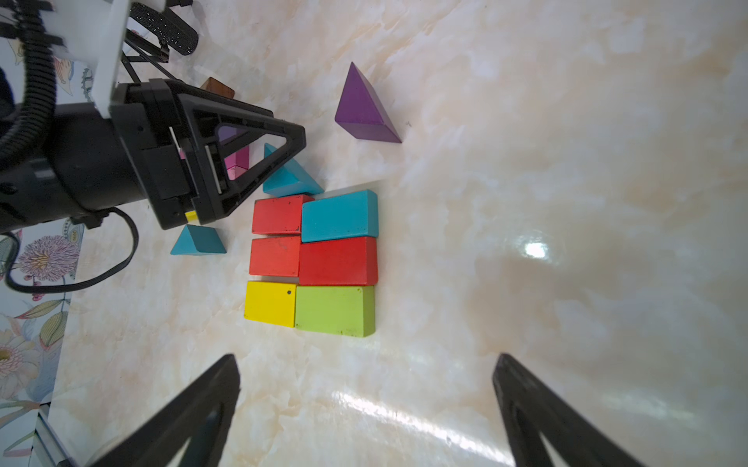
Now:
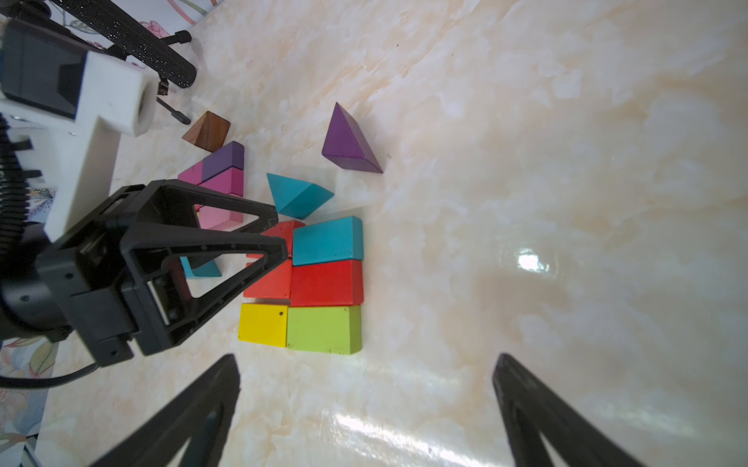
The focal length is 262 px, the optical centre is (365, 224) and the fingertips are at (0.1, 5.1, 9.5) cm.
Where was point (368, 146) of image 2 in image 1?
[386, 113]
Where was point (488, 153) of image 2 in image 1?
[525, 119]
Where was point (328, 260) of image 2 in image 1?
[340, 237]
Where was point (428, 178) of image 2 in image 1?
[453, 148]
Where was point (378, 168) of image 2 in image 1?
[396, 137]
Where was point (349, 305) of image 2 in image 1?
[363, 285]
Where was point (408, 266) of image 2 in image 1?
[428, 245]
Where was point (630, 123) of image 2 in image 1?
[705, 80]
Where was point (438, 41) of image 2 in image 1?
out of view
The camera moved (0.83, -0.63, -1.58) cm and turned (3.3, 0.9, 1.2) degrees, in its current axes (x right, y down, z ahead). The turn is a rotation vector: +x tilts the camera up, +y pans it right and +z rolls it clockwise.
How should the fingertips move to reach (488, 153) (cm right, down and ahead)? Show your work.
Same point in image 1: (525, 119)
Lens distortion: small
Corrected for the turn = (525, 119) rotated by (-3.3, -0.9, -1.2) degrees = (514, 134)
Parallax in x = 514 − 488 = 26 px
Pixels from centre = 514 − 365 = 149 px
Depth = (focal length × move right − pixels from centre × move ahead) ÷ parallax = (262 × 0.83 − 149 × (-1.58)) ÷ 26 = (217.46 − (-235.42)) ÷ 26 = 452.88 ÷ 26 = 17.4 cm
Right of the camera ≈ 8.2 cm
Down from the camera ≈ -4.4 cm
Offset = (right, down, depth) − fingertips = (8.2, -4.4, 17.4) − (0.1, 5.1, 9.5) = (8.1, -9.5, 7.9) cm
Would closing now pinch that exact spot? no
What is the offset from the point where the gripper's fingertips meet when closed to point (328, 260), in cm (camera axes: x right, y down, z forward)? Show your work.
Same point in image 1: (340, 237)
Lens distortion: small
Corrected for the turn = (340, 237) rotated by (-3.3, -0.9, -1.2) degrees = (336, 253)
Parallax in x = 336 − 328 = 8 px, too small to triangulate
Depth ≈ 20.0 cm
Right of the camera ≈ -2.8 cm
Down from the camera ≈ 2.6 cm
Offset = (right, down, depth) − fingertips = (-2.8, 2.6, 20.0) − (0.1, 5.1, 9.5) = (-2.9, -2.5, 10.5) cm
Would closing now pinch that exact spot? no
